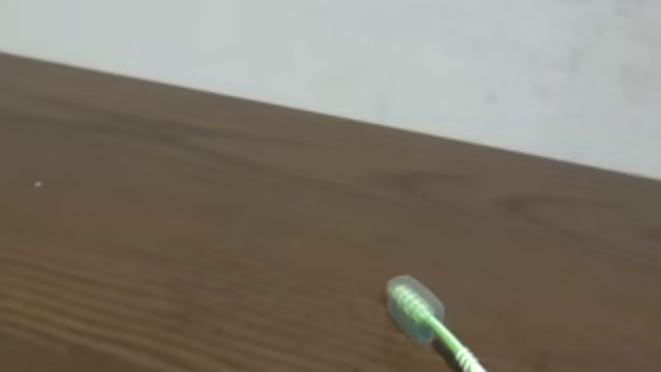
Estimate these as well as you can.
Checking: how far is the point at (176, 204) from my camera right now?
466 millimeters from the camera.
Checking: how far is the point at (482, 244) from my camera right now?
473 millimeters from the camera.
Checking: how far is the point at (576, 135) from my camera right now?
603 millimeters from the camera.
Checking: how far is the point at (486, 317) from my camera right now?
403 millimeters from the camera.
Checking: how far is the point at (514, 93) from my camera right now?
595 millimeters from the camera.
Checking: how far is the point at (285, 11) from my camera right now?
597 millimeters from the camera.
